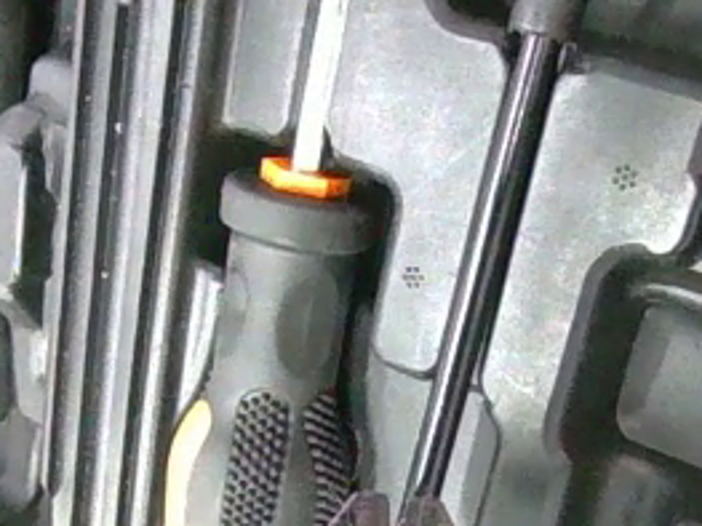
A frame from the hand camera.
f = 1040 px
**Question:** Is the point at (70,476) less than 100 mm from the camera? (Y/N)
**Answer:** N

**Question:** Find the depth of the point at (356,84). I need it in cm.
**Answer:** approximately 16.1 cm

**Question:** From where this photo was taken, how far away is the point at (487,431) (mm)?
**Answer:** approximately 155 mm

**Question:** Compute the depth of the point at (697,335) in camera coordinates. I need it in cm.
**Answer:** approximately 14.4 cm

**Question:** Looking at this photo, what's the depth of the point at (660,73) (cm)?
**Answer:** approximately 13.5 cm

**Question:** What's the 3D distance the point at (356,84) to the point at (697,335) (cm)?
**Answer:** approximately 6.3 cm

